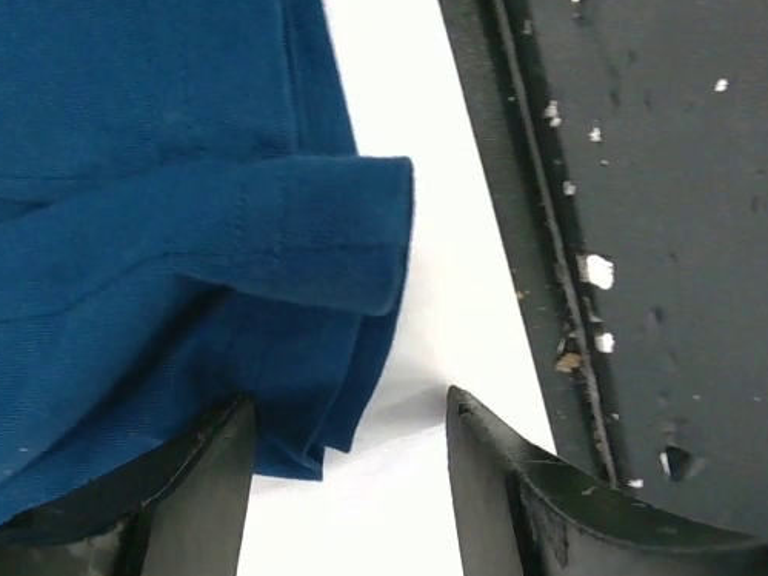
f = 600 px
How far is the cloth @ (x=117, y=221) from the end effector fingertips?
Approximately 6.8 centimetres.
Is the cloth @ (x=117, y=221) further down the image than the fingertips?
No.
